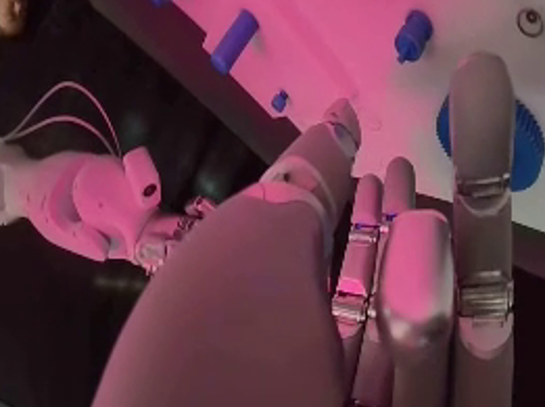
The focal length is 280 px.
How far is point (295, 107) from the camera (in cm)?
26.2
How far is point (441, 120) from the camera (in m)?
0.143
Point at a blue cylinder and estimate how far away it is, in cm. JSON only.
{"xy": [228, 49], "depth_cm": 16.9}
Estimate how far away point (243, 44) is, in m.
0.173
